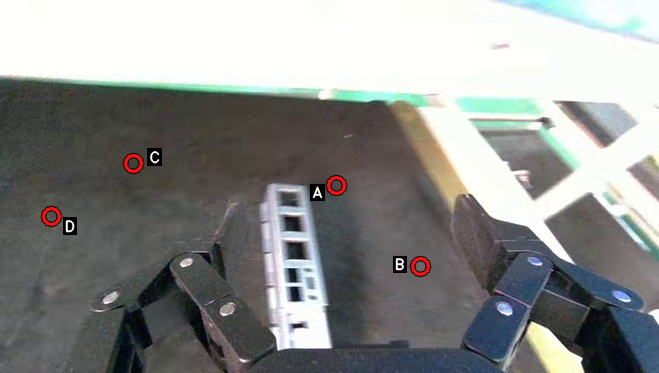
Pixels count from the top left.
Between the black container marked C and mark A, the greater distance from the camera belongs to mark A.
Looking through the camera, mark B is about 27.9cm away.
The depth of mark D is 21.7cm.
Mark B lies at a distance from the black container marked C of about 24.1cm.
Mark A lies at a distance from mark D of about 21.0cm.
